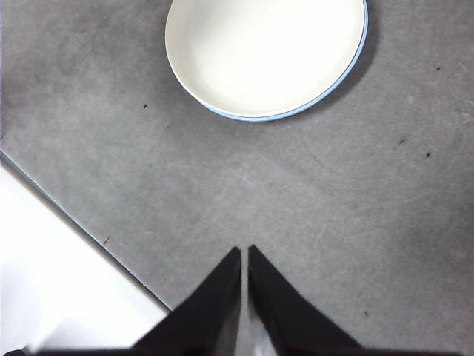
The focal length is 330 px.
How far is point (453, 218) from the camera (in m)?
0.281
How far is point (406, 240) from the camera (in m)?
0.286
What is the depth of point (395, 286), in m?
0.279
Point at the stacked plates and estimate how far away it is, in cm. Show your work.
Pixel: (266, 52)
Endpoints: (169, 60), (356, 60)
Size in pixels = 356 - 169 = 187 px
Physical size ≈ 19.0 cm
Distance from the camera = focal length * physical size / size in pixels = 330 * 19.0 / 187 = 33.5 cm
